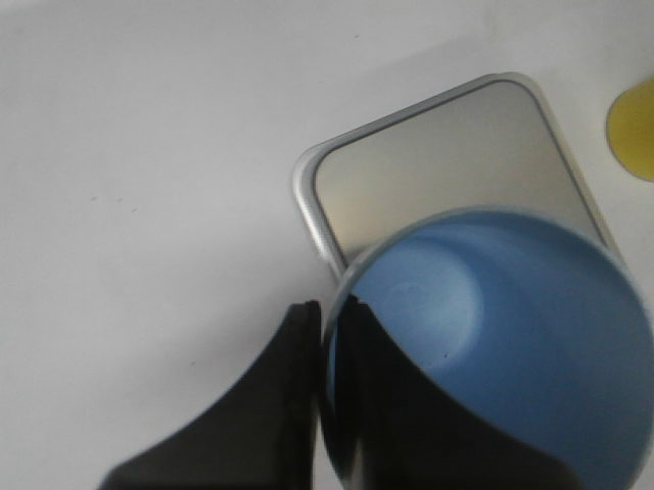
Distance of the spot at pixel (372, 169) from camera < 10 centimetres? no
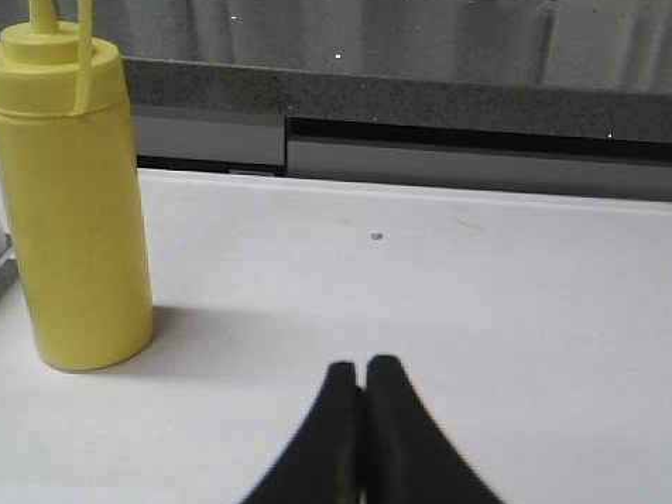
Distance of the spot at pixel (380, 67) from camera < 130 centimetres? yes
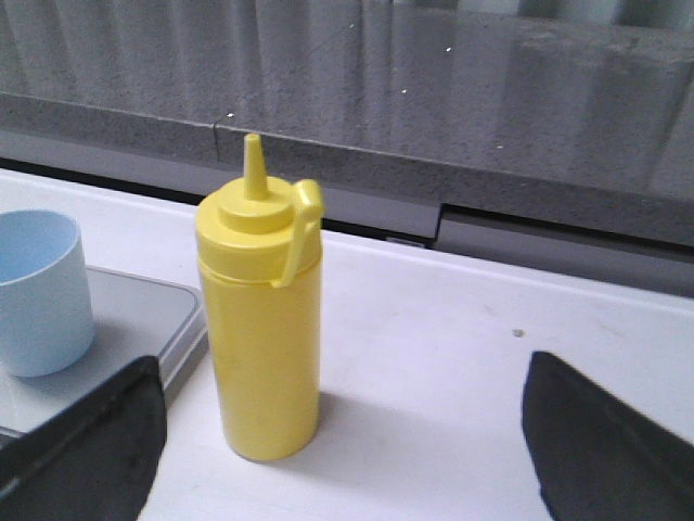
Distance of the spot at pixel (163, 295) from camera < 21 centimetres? no
